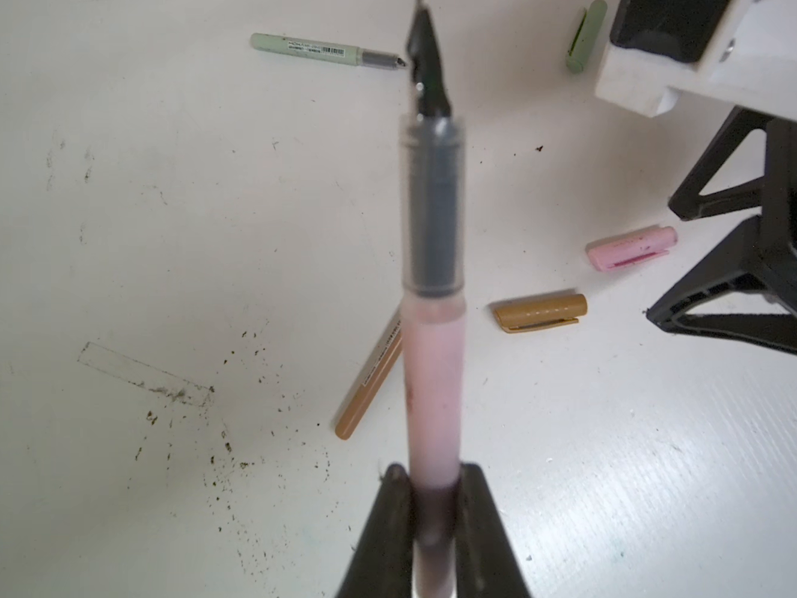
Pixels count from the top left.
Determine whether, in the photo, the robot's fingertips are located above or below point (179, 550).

above

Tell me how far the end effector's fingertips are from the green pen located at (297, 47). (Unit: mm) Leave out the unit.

296

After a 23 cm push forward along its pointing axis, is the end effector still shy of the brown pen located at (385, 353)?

no

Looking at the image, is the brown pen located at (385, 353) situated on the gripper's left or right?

left

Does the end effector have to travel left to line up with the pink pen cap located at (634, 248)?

no

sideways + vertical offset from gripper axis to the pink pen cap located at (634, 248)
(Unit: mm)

right by 131, down by 26

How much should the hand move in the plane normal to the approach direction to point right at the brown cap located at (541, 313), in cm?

right by 6.6, down by 5.2

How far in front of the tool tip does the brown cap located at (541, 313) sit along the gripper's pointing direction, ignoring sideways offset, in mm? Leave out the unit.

145

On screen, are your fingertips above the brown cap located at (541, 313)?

no

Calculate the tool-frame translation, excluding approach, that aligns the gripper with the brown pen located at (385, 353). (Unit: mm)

left by 30, down by 71

